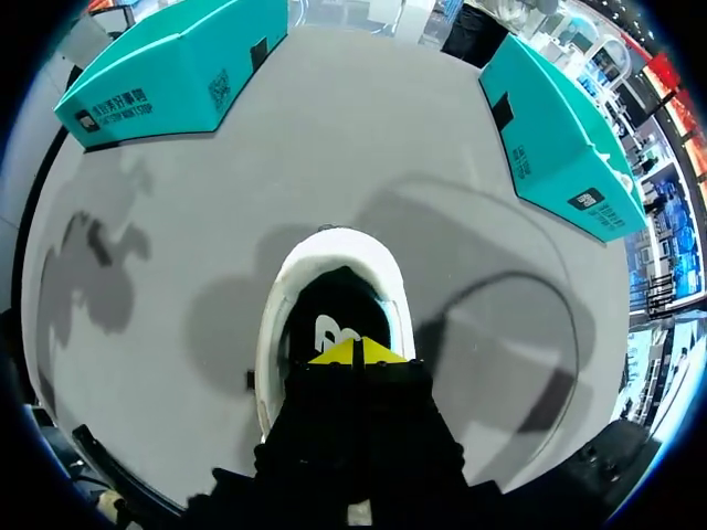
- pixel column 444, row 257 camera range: 8.7 inches
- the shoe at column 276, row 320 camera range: 4.2 inches
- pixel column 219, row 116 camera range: 8.1 inches
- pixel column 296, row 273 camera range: 4.3 inches
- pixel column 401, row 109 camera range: 10.4 inches
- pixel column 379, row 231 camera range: 8.5 inches
